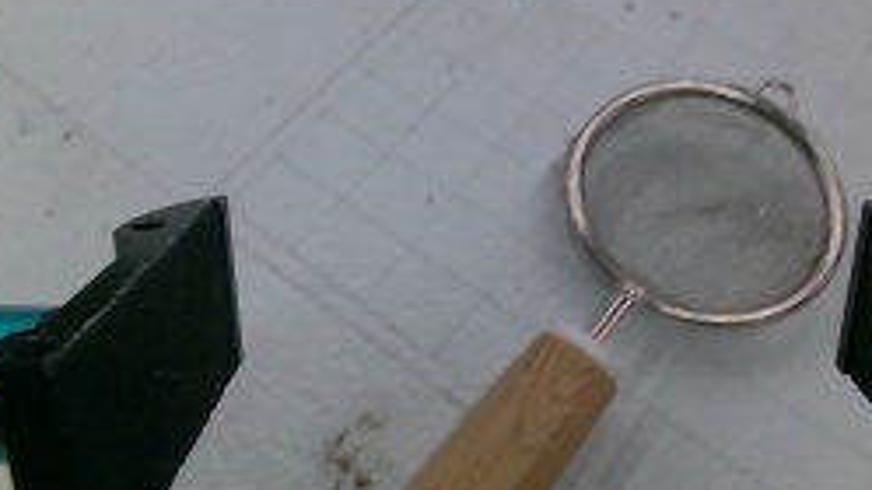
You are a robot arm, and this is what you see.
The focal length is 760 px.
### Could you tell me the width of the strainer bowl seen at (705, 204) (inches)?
3.0

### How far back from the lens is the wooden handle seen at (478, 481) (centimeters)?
15.0

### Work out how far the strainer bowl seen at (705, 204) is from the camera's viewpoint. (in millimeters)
208

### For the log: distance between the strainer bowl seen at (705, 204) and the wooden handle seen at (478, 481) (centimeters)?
10.2

